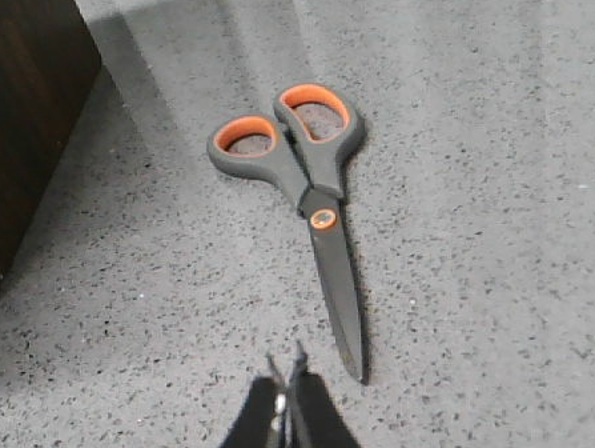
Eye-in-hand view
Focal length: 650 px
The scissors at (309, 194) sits 11.6 in from the camera.
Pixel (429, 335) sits 8.9 in from the camera.
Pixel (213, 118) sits 15.2 in from the camera.
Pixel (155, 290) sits 11.1 in from the camera.
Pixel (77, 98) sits 16.9 in from the camera.
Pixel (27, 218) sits 13.4 in from the camera.
